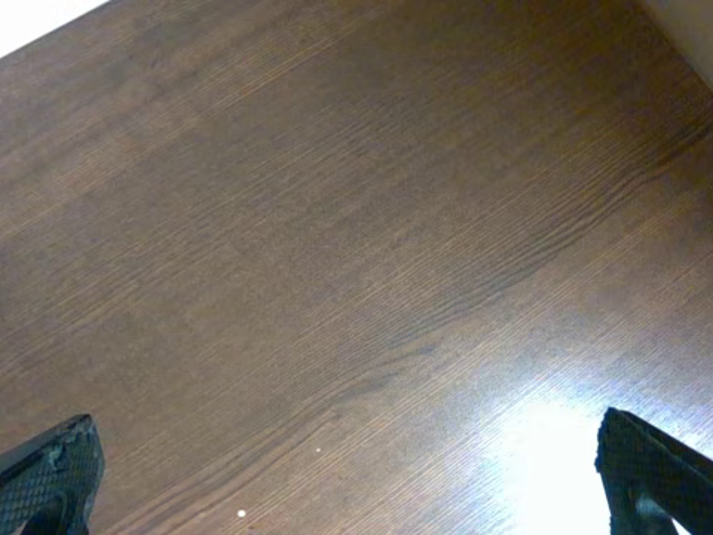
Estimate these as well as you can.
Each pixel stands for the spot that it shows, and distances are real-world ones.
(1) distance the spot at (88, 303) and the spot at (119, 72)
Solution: 8.2 in
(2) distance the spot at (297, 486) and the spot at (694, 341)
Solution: 14.2 in
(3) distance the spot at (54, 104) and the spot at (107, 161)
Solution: 2.9 in
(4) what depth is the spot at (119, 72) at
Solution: 16.4 in
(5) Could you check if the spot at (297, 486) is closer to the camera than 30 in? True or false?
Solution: true
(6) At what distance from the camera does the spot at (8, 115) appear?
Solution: 15.7 in
